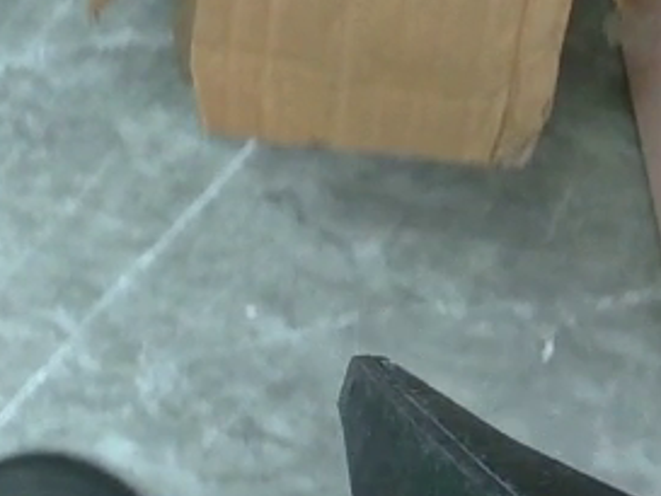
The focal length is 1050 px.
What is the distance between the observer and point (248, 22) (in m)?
0.344

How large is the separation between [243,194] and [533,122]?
15.0 centimetres

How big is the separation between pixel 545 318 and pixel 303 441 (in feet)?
0.389

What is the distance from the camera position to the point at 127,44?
46.6 cm

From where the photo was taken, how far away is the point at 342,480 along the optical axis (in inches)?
18.20

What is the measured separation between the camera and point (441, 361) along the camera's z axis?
475 mm

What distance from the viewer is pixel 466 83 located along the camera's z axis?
1.186 ft

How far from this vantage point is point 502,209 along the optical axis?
487 mm

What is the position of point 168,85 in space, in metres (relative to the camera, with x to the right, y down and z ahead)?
(-0.073, -0.073, 0.467)

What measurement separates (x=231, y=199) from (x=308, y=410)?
0.320ft

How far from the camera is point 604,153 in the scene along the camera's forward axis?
19.62 inches

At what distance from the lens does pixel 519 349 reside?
482 mm

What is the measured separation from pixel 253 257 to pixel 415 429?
1.154 feet

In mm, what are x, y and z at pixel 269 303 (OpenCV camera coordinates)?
(-28, 24, 465)

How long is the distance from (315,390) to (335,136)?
14.3 centimetres

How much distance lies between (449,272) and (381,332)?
40 millimetres

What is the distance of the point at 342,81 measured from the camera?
14.03 inches

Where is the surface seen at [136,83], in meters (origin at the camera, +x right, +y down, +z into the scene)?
(-0.087, -0.074, 0.465)
